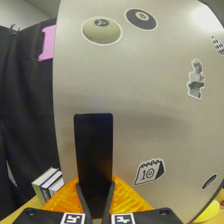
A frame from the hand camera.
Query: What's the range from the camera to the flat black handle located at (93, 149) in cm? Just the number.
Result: 10.6
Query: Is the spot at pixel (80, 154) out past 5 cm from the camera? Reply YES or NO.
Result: YES
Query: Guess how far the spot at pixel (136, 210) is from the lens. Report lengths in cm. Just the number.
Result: 6.9
